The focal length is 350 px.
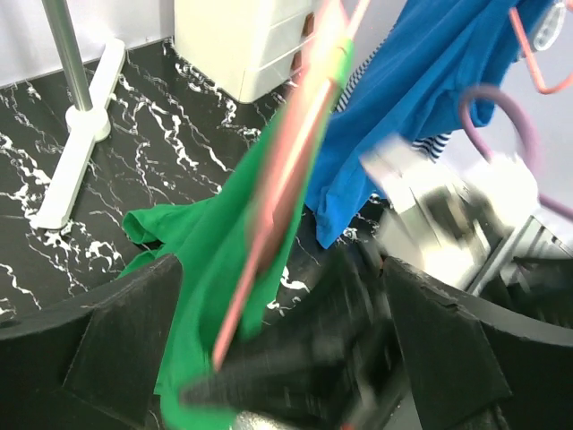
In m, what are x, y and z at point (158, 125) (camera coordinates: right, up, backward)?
(-0.215, 0.154, -0.581)

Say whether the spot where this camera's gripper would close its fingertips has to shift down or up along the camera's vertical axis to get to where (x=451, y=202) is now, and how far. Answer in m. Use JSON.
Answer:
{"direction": "up", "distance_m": 0.026}

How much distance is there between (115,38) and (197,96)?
0.175m

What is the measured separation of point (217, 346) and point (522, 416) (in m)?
0.157

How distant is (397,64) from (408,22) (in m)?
0.063

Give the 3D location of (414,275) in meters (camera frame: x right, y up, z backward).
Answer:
(0.044, -0.020, -0.121)

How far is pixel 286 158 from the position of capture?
18.4 cm

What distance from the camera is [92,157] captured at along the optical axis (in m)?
0.522

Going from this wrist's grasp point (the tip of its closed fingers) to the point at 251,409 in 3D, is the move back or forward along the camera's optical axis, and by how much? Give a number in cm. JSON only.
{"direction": "forward", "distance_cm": 4.0}

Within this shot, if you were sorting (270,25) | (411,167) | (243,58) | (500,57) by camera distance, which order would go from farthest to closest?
(243,58) → (270,25) → (500,57) → (411,167)

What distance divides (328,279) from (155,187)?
1.350ft

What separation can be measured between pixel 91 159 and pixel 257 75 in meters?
0.303

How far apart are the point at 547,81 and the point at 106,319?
2.399 feet

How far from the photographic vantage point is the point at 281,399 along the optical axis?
185 mm

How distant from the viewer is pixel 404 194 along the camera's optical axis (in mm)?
142

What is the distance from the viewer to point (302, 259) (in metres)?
0.533

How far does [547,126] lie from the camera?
0.612 meters

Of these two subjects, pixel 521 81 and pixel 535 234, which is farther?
pixel 535 234

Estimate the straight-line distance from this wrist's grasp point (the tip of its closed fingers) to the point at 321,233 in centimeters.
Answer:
40.1

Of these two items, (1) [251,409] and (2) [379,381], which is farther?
(1) [251,409]

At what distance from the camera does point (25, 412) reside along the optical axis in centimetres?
6.5

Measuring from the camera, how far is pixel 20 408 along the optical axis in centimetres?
6.3

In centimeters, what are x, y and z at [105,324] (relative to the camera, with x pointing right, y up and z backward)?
(-4.6, -2.7, -8.7)

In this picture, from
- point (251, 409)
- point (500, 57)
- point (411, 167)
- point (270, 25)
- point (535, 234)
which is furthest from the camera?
point (535, 234)

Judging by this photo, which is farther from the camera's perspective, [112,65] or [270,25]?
[112,65]

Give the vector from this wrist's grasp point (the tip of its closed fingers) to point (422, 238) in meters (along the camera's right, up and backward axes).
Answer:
(0.057, 0.011, 0.006)

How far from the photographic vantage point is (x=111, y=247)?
1.531 ft
